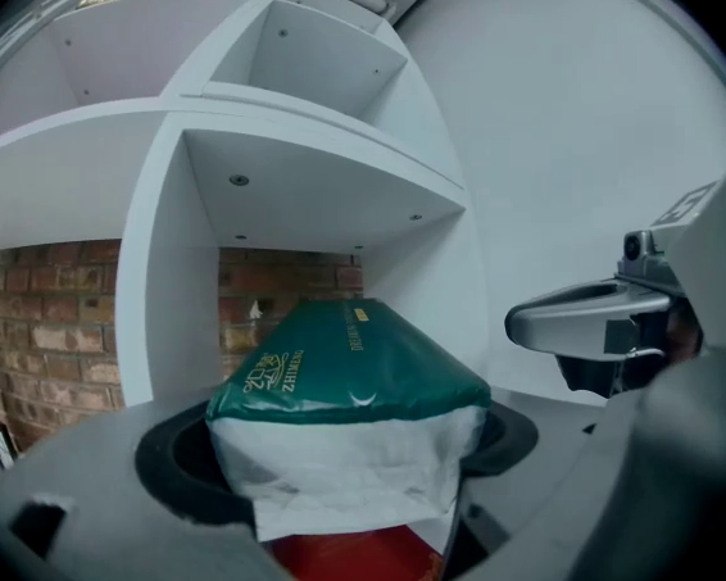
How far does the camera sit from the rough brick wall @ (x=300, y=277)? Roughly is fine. Looking through the camera, the rough brick wall @ (x=300, y=277) is about 40 cm away.
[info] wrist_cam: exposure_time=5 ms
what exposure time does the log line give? the log line gives an exposure time of 5 ms.
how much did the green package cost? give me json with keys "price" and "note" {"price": null, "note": "can't tell the price from the photo"}
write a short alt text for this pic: a green plastic package with gold lettering in front of white shelves, with brick showing behind them.
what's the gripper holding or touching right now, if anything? it looks like it's holding a shiny green and clear plastic package with gold print on it.
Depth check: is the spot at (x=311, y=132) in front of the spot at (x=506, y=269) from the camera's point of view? yes
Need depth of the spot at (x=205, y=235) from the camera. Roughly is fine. The depth at the spot at (x=205, y=235) is 16 cm.
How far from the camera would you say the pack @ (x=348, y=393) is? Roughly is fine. The z-distance from the camera to the pack @ (x=348, y=393) is 6 cm.
